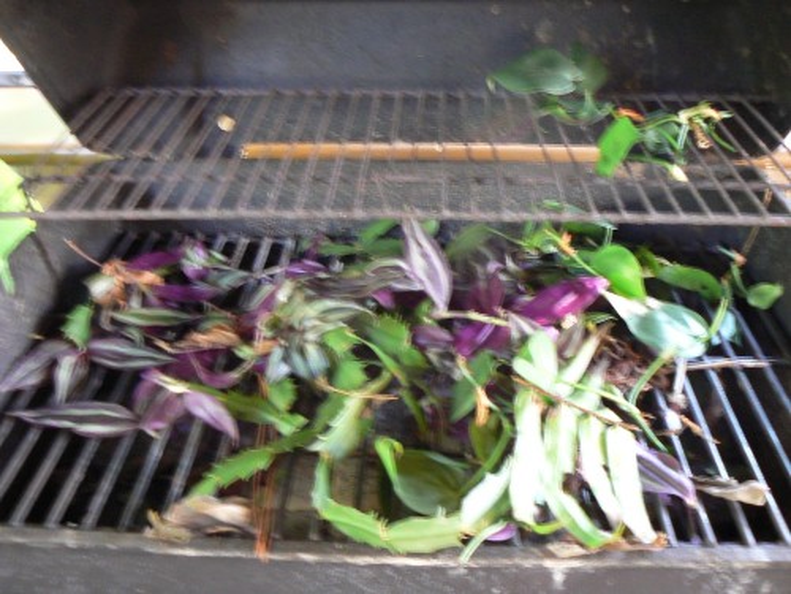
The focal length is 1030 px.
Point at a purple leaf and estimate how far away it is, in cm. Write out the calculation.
Location: (84, 418)
Endpoints: (8, 414), (138, 422)
Span in the image = sqrt((138 - 8)**2 + (422 - 414)**2) = 130 px
Real span ~ 8.2 cm
Depth = focal length * real span / span in the image = 1030 * 8.2 / 130 = 65.0 cm
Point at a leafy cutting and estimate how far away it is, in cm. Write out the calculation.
Location: (625, 125)
Endpoints: (502, 68), (733, 148)
Span in the image = sqrt((733 - 502)**2 + (148 - 68)**2) = 244 px
Real span ~ 16.1 cm
Depth = focal length * real span / span in the image = 1030 * 16.1 / 244 = 68.0 cm
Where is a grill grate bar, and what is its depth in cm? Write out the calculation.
Location: (717, 463)
Endpoints: (685, 380), (750, 545)
Span in the image = sqrt((750 - 685)**2 + (545 - 380)**2) = 177 px
Real span ~ 10.1 cm
Depth = focal length * real span / span in the image = 1030 * 10.1 / 177 = 58.8 cm
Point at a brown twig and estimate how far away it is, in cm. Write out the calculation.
Location: (576, 406)
Endpoints: (514, 379), (638, 430)
Span in the image = sqrt((638 - 514)**2 + (430 - 379)**2) = 134 px
Real span ~ 7.8 cm
Depth = focal length * real span / span in the image = 1030 * 7.8 / 134 = 60.0 cm
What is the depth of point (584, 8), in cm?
68.8
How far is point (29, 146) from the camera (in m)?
0.837
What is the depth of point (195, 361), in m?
0.673
